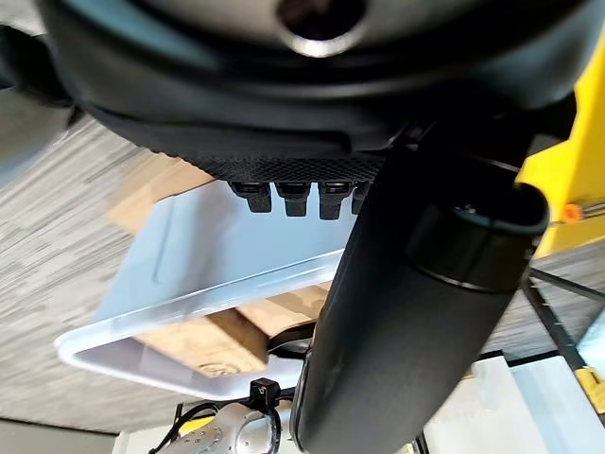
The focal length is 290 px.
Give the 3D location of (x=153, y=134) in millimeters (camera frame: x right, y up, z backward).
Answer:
(-34, 21, -59)

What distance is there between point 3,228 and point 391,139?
4.124 feet

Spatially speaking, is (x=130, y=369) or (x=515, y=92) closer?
(x=515, y=92)

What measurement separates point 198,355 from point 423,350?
0.536m

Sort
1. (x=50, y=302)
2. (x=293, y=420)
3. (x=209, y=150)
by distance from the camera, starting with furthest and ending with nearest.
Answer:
(x=50, y=302)
(x=293, y=420)
(x=209, y=150)

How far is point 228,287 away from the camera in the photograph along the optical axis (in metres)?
0.312

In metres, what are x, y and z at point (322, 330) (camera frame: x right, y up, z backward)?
(0.002, -0.023, -0.072)

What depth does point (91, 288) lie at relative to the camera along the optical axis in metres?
1.141

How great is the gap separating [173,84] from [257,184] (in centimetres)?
6.9

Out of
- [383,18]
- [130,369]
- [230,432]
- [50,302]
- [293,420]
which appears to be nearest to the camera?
[383,18]

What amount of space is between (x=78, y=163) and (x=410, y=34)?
36.58 inches

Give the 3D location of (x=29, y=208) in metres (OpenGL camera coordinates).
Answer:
(-0.822, 0.086, -0.814)

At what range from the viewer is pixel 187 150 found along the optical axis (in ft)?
0.211

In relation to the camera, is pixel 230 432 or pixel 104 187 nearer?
pixel 230 432

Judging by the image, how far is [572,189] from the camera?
0.619m

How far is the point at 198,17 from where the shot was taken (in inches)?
1.60

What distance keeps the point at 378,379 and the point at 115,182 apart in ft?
3.018

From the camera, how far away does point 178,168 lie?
1.830ft

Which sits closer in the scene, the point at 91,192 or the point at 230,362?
the point at 230,362

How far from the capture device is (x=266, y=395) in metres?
0.351

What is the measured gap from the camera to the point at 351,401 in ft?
0.234

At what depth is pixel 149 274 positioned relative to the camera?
39.9cm
